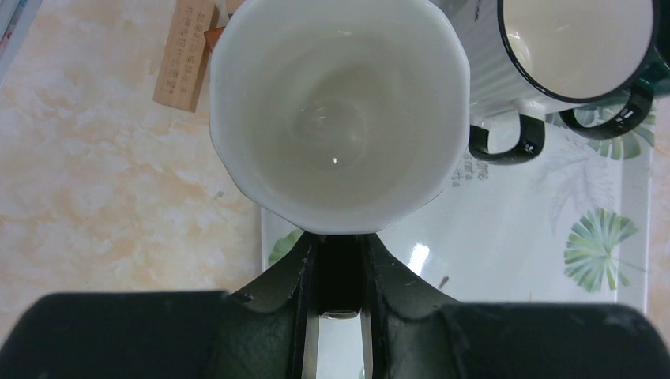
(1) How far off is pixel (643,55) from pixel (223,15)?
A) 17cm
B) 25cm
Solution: B) 25cm
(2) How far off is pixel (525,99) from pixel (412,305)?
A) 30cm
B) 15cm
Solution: B) 15cm
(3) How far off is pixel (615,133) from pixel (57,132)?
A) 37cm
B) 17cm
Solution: A) 37cm
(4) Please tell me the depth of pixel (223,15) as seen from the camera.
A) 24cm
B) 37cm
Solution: A) 24cm
